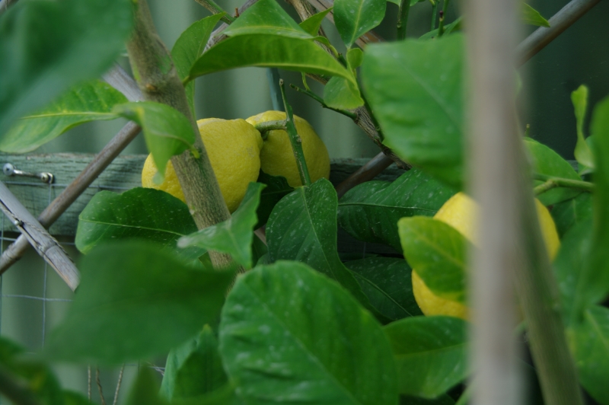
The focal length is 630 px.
Which would the camera see as farther away: the yellow fruit cluster at (248, 155) or the ripe lemon at (467, 226)? Reply in plain English.
The yellow fruit cluster.

Which has more distance from the camera: point (587, 292) or point (303, 304)? Reply in plain English.
Probably point (303, 304).

Can you measure the yellow fruit cluster at (248, 155) to the ripe lemon at (467, 226)? Reply in plain English.
19.7 cm

Find the distance between point (579, 0) and the camera. Reply in plain English.
Close to 57.0 cm.

